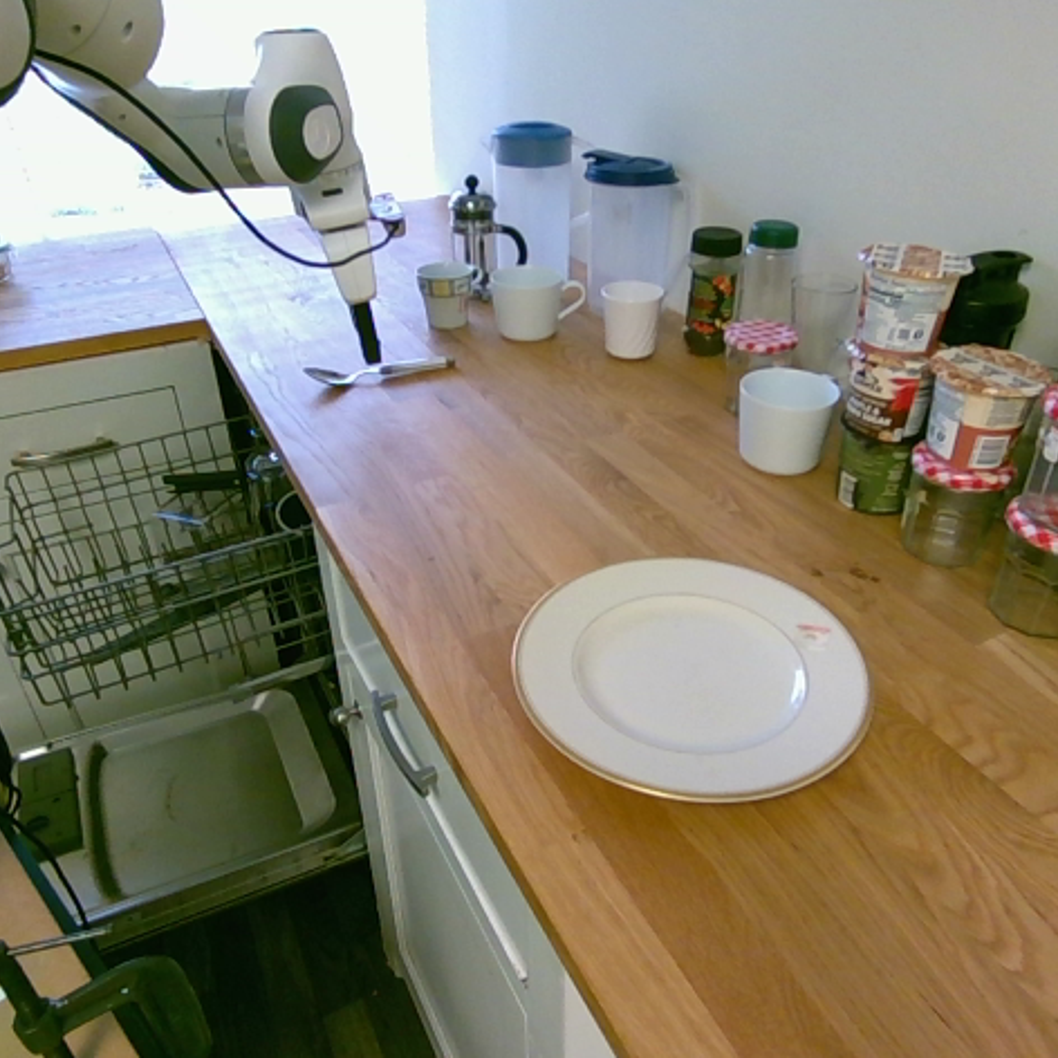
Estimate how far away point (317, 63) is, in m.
0.842
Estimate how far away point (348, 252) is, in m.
0.901
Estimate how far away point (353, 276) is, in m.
0.913
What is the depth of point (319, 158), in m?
0.829
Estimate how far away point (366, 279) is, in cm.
91.8
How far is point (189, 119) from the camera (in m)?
0.806
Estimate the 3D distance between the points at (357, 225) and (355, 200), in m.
0.025
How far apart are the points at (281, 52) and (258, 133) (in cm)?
9.7
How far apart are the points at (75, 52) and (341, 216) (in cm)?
31.9
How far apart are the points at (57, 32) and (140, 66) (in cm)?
6.5
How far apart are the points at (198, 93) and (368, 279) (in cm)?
22.7
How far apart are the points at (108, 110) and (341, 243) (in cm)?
23.5
